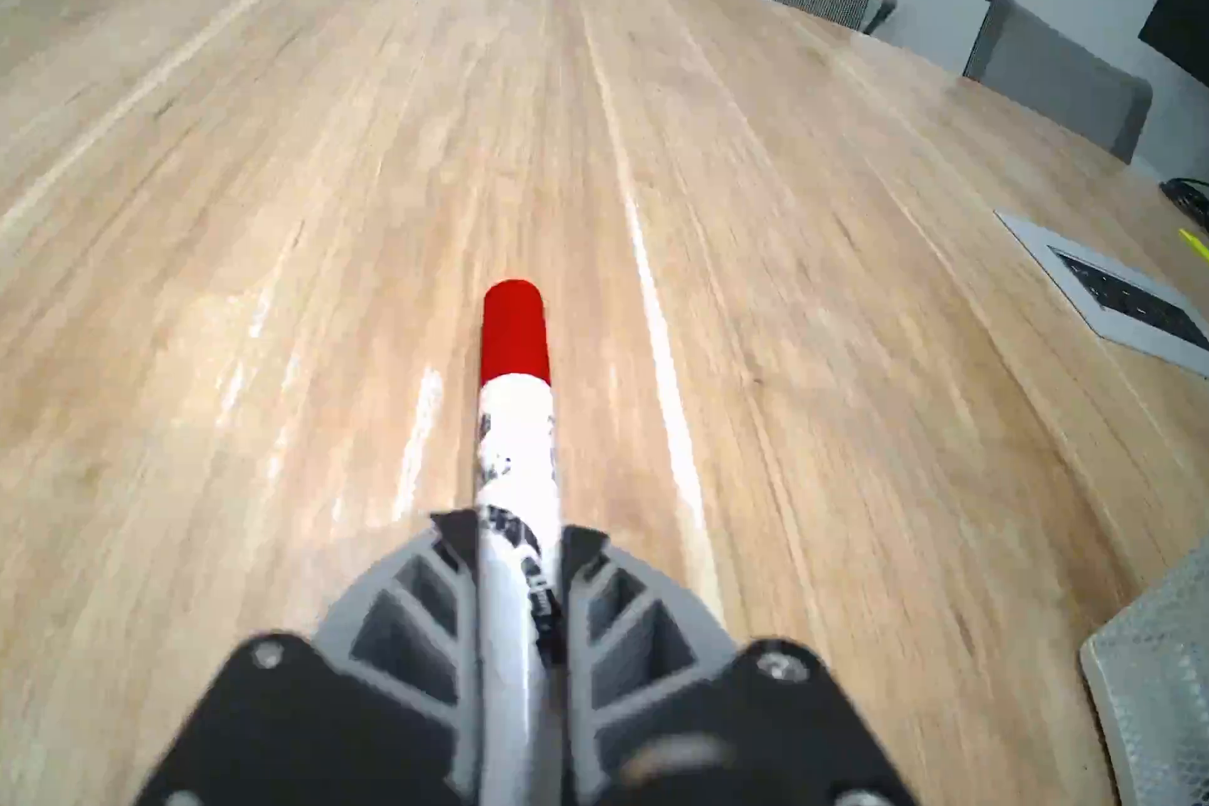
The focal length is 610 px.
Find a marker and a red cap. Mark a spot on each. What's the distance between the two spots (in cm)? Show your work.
Marker: at (517, 487), depth ≈ 11.7 cm
Red cap: at (511, 319), depth ≈ 15.7 cm
Difference across the image ≈ 3.6 cm
Depth difference = 15.7 - 11.7 = 4.0 cm
Straight-line distance = sqrt(difference across the image^2 + depth difference^2) = sqrt(3.6^2 + 4.0^2) = 5.4 cm
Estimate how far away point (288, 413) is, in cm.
13.7
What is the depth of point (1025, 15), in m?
0.751
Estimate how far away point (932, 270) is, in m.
0.269
